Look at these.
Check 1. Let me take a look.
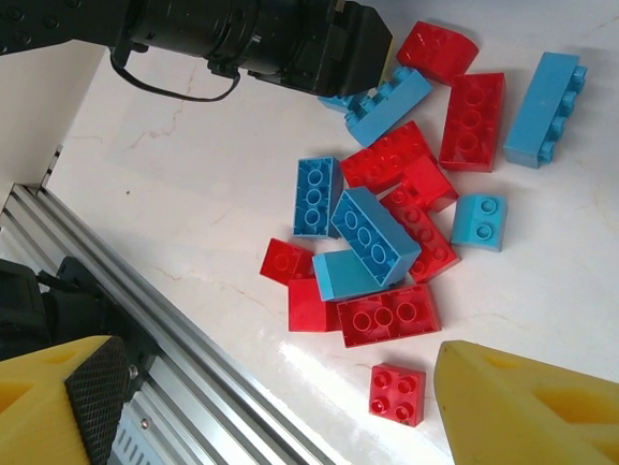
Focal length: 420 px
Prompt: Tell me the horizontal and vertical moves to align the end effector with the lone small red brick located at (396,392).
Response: Right 7.8 cm; down 15.9 cm

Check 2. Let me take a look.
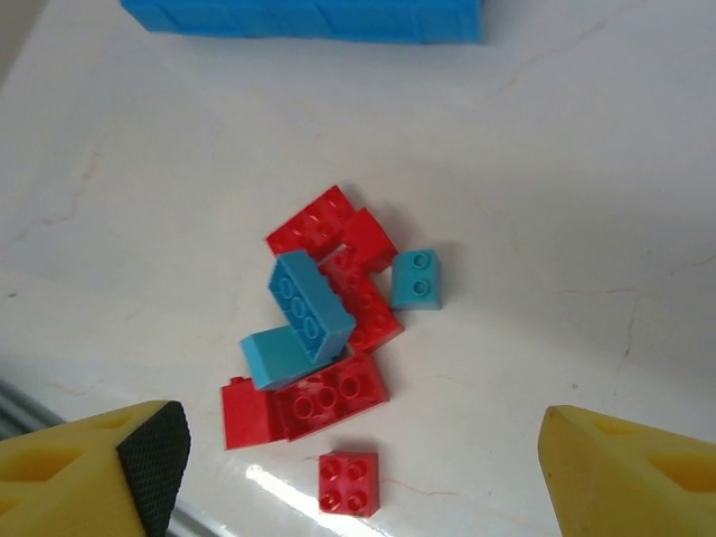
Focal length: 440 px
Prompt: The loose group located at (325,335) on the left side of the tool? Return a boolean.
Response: True

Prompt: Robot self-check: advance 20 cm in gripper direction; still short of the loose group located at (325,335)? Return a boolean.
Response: False

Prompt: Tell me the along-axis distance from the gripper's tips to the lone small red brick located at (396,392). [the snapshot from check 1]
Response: Roughly 12.3 cm

